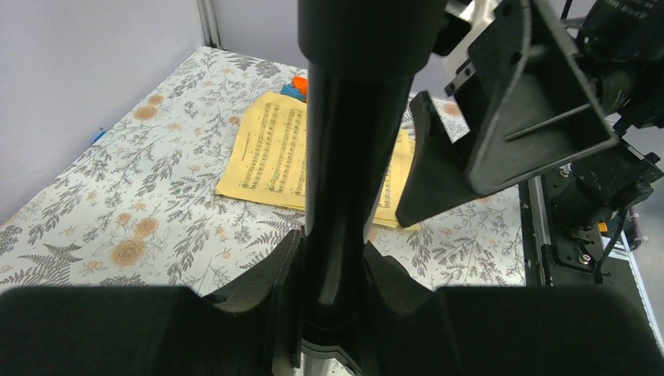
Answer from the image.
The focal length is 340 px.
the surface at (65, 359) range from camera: 0.030 meters
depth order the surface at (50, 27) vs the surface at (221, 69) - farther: the surface at (221, 69)
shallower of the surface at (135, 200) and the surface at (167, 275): the surface at (167, 275)
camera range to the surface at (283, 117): 0.583 meters
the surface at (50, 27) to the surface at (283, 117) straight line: 0.341 meters
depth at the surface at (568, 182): 0.561 meters
